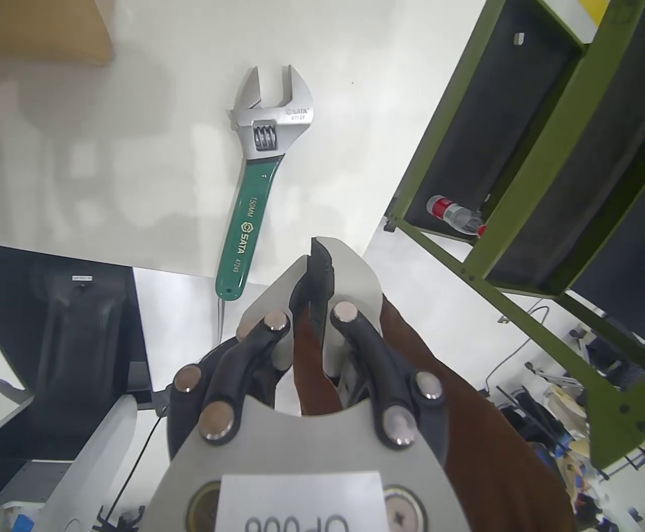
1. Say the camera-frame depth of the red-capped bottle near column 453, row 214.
About 27 inches.
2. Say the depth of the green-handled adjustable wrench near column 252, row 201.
About 6 inches.
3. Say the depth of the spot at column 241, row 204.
About 6 inches.
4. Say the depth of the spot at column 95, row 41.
About 4 inches.
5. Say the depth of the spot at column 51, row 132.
About 5 inches.
